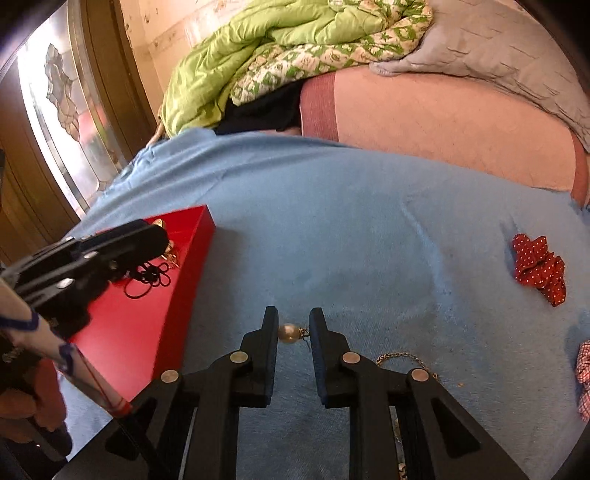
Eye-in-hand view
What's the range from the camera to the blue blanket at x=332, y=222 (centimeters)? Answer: Approximately 25.7 cm.
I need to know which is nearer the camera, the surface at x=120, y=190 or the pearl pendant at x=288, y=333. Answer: The pearl pendant at x=288, y=333 is the nearer one.
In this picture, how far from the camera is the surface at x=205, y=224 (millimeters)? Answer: I'd say 256 mm.
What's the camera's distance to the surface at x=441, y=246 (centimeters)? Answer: The surface at x=441, y=246 sits about 20.4 cm away.
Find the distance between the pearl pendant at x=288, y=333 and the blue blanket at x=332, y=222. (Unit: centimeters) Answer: approx 16.7 cm
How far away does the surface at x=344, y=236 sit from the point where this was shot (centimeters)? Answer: It's about 23.8 cm away.
